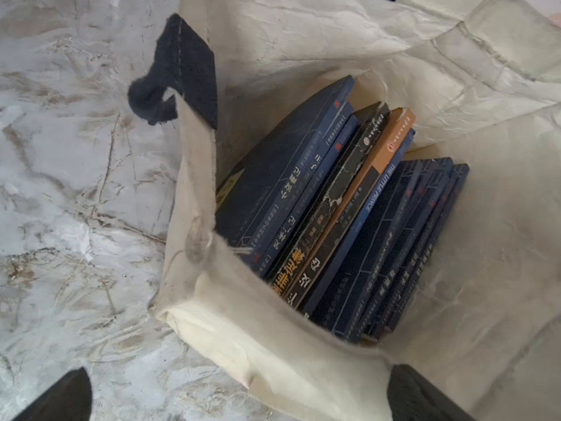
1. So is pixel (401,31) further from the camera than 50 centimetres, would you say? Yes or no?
no
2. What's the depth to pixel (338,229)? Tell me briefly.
23.2 centimetres or so.
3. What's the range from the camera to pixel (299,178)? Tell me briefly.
Estimated at 22.5 centimetres.
